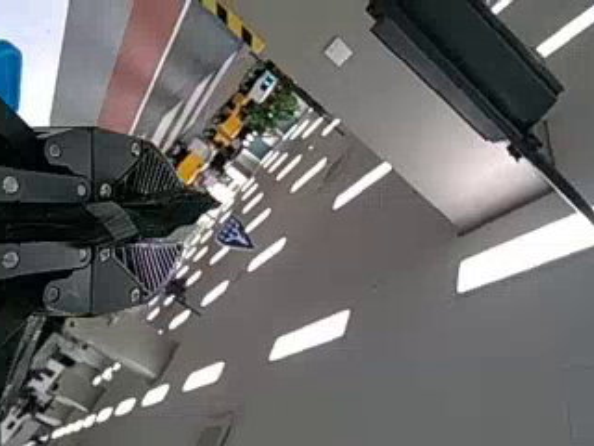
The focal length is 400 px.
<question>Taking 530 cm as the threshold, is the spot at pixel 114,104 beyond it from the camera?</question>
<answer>No</answer>
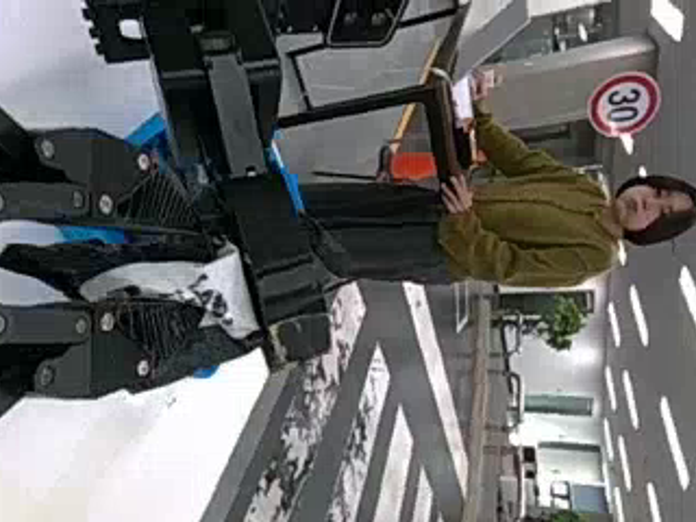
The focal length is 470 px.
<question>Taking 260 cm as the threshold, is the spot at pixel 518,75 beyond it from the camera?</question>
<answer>Yes</answer>
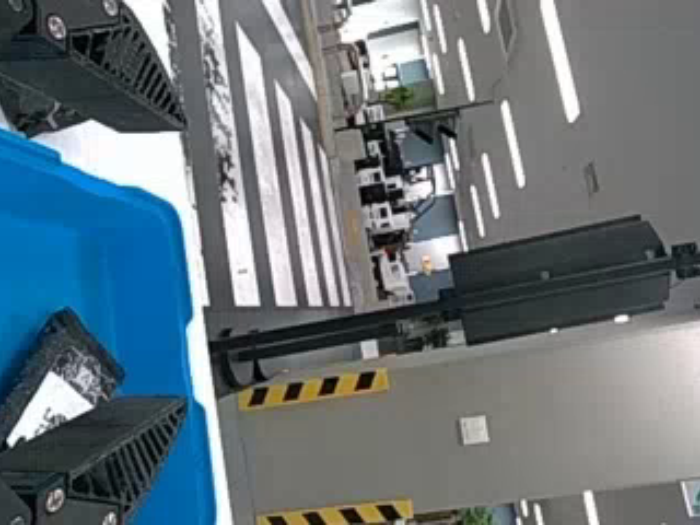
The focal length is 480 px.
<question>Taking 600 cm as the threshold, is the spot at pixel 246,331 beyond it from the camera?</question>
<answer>No</answer>
